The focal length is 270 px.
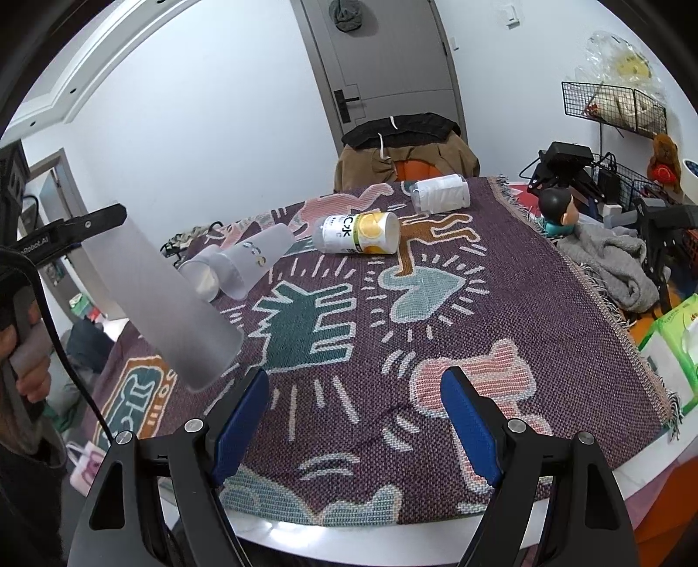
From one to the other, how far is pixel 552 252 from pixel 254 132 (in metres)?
1.850

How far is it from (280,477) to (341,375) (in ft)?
0.377

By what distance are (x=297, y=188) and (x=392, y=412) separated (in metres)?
1.821

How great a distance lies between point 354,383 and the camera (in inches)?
9.56

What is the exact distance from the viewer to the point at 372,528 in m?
0.144

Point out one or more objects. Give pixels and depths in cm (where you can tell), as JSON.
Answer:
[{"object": "white-wrapped bottle", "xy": [441, 192], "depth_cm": 42.9}, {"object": "grey cloth", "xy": [611, 262]}, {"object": "yellow-labelled bottle", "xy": [358, 233], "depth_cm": 37.8}, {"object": "draped chair", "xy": [406, 153], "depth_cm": 98.1}]

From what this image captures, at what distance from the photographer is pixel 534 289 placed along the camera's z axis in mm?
261

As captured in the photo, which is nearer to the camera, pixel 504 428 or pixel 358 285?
pixel 504 428

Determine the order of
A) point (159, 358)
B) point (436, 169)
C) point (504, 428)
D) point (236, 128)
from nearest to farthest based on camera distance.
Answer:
point (504, 428) → point (159, 358) → point (436, 169) → point (236, 128)

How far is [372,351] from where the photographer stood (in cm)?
26.4

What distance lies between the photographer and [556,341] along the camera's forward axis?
205mm

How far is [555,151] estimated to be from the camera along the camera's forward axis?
0.312 m

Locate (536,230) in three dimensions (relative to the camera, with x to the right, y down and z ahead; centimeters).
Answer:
(28.7, -10.8, 33.9)

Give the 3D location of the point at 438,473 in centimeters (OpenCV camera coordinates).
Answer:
(6.3, 12.7, 16.1)

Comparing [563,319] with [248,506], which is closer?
[248,506]

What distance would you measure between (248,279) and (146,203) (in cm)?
229.1

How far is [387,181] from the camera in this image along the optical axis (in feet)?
3.499

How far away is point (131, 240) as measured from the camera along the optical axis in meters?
0.162
